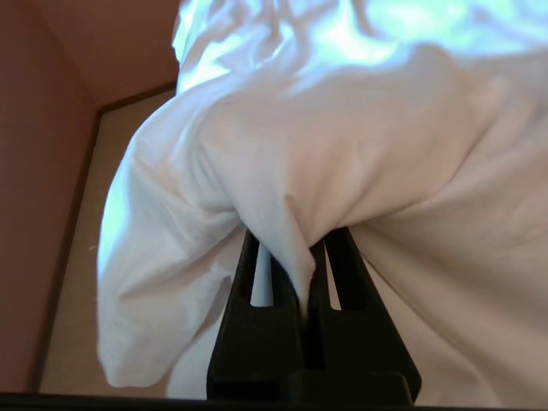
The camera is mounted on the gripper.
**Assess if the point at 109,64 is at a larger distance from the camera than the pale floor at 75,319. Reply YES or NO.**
YES.

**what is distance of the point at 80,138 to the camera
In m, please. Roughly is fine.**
1.8 metres.

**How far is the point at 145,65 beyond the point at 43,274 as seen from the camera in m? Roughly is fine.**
0.9 metres.

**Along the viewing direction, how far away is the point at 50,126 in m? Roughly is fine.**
1.6 metres.

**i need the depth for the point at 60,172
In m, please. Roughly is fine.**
1.5 metres.

